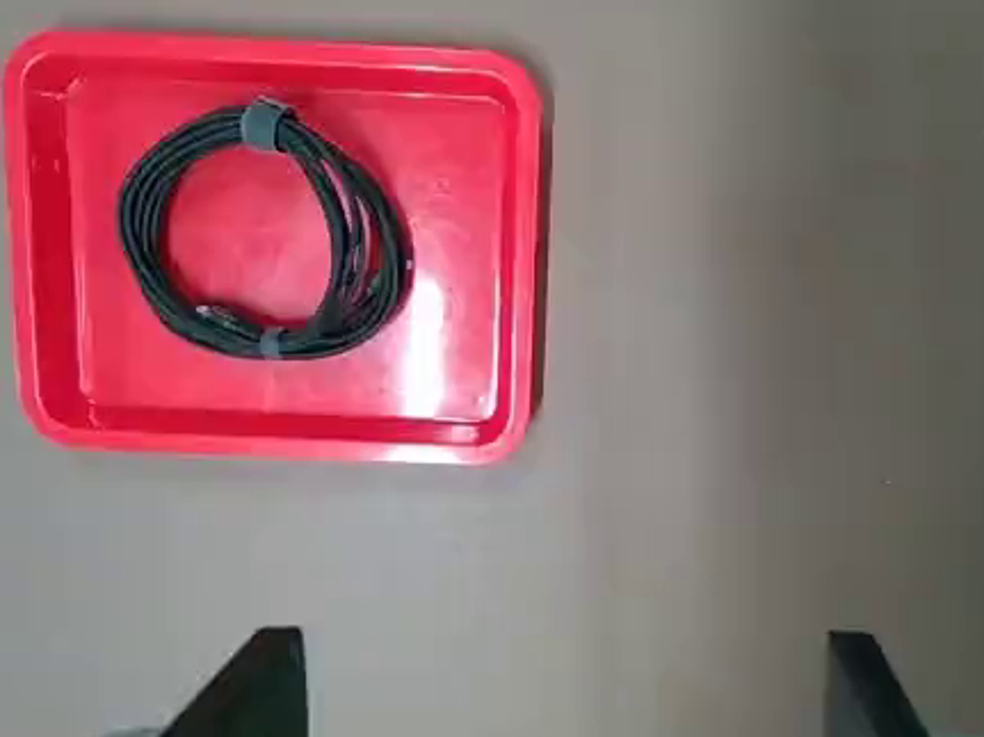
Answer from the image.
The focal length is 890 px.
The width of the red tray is 33cm.
